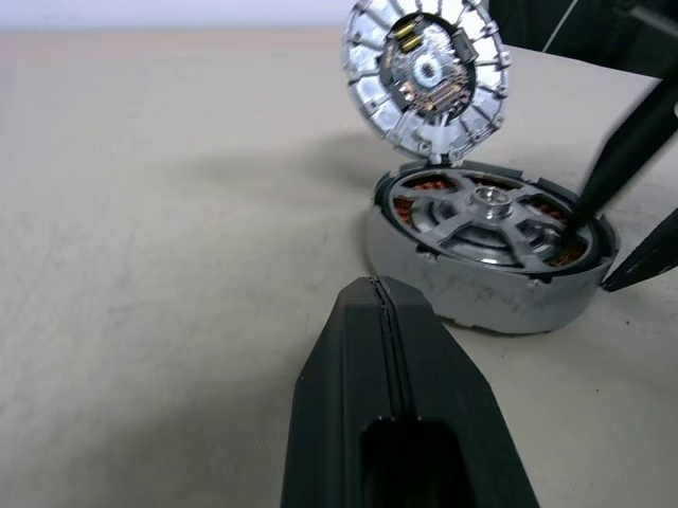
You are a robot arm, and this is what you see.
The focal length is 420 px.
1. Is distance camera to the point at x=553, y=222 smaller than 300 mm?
yes
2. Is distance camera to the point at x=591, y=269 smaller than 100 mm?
no
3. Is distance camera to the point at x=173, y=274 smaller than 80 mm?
no
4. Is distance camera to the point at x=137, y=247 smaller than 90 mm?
no
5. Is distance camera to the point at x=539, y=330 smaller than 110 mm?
no
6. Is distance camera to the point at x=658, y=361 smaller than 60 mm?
no
